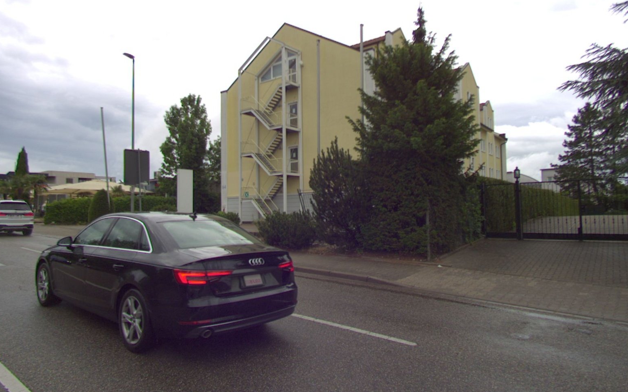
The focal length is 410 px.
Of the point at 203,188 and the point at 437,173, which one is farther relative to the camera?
the point at 203,188

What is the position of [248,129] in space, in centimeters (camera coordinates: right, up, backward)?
(-523, 522, -3216)

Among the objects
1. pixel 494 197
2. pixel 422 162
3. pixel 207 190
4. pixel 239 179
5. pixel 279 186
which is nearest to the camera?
pixel 422 162

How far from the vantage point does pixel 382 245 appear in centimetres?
1097

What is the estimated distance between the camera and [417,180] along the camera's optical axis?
431 inches

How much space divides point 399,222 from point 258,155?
2215cm

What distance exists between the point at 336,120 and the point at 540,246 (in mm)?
17040

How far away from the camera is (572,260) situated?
10302mm

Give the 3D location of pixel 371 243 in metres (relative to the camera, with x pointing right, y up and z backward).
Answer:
(1.54, -1.26, -11.15)

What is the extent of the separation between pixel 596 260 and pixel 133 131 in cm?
1912

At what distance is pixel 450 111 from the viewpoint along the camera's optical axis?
10.5 metres

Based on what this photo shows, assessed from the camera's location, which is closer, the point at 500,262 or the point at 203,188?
the point at 500,262

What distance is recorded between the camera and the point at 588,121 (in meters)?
52.4

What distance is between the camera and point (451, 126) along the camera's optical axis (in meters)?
10.2

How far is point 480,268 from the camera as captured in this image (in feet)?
32.1

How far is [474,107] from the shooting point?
11.3 metres

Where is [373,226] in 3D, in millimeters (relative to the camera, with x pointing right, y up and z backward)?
(1640, -813, -11323)

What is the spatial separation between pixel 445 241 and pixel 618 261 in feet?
12.7

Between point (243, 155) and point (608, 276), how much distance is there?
24.3 meters

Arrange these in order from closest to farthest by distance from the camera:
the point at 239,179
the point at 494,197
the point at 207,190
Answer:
the point at 494,197
the point at 239,179
the point at 207,190

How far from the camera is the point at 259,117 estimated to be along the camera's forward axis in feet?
94.6

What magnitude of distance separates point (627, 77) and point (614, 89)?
598 mm

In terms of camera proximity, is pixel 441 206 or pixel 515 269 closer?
pixel 515 269
